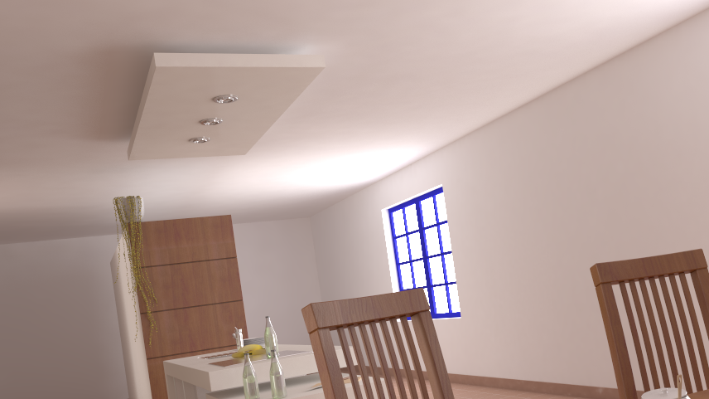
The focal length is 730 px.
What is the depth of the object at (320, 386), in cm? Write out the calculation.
Endpoints: (309, 388), (350, 381)
Physical size ≈ 21.5 cm
Apparent size = √((350 − 309)² + (388 − 381)²) = 42 px
Distance from the camera = focal length × physical size / apparent size = 730 × 21.5 / 42 = 373.7 cm
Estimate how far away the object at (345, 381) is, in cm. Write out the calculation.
Endpoints: (311, 386), (362, 380)
Physical size ≈ 26.4 cm
Apparent size = √((362 − 311)² + (386 − 380)²) = 51 px
Distance from the camera = focal length × physical size / apparent size = 730 × 26.4 / 51 = 377.9 cm
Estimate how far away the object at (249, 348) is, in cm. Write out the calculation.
Endpoints: (237, 350), (265, 349)
Physical size ≈ 17.4 cm
Apparent size = √((265 − 237)² + (350 − 349)²) = 28 px
Distance from the camera = focal length × physical size / apparent size = 730 × 17.4 / 28 = 453.6 cm
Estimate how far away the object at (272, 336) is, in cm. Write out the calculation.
Endpoints: (267, 315), (272, 356)
Physical size ≈ 22.8 cm
Apparent size = √((272 − 267)² + (356 − 315)²) = 41 px
Distance from the camera = focal length × physical size / apparent size = 730 × 22.8 / 41 = 406.0 cm
